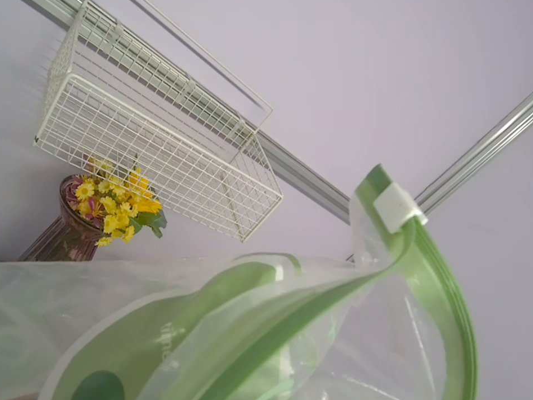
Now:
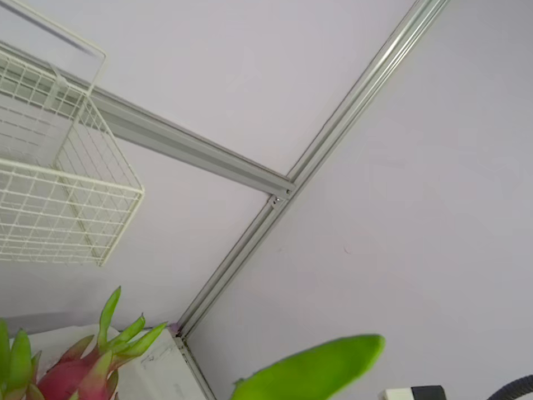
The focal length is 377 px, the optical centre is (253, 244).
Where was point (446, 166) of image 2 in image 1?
out of view
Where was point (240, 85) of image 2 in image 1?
[359, 143]
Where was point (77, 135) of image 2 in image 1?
[241, 158]
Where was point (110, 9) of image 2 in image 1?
[282, 82]
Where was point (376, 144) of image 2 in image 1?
[473, 210]
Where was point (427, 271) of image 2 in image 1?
[505, 330]
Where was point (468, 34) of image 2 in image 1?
out of view
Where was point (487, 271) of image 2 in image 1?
out of view
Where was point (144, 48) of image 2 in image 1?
[297, 108]
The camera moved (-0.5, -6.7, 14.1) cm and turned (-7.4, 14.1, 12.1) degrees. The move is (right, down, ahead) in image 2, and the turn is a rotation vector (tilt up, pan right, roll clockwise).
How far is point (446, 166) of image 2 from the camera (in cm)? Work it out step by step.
Match in image 1: out of view, so can't triangulate
Depth ≈ 59.4 cm
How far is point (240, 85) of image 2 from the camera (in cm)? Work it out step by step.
Match in image 1: (359, 143)
Lens distortion: small, but non-square pixels can throw off triangulation
Depth ≈ 51.3 cm
